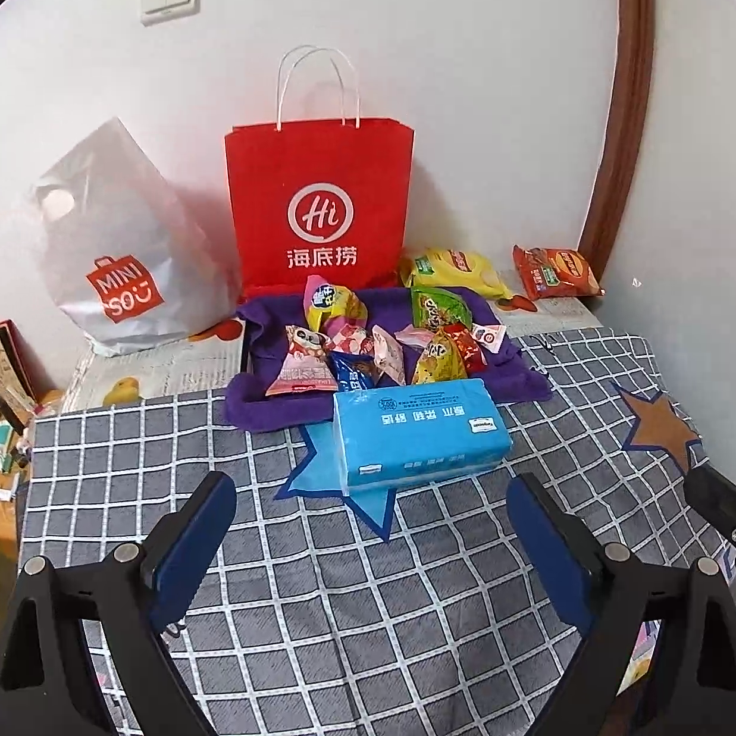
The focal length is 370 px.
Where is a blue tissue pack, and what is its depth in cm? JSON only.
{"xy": [420, 433], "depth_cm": 31.7}
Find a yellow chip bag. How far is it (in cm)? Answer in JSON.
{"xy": [453, 269], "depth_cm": 57.1}
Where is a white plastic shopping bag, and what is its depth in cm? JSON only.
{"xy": [122, 243], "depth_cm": 33.7}
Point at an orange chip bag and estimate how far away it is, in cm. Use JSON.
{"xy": [557, 272], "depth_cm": 61.6}
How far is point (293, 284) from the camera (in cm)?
50.4
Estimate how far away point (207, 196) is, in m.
0.465
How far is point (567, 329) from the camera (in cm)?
55.0
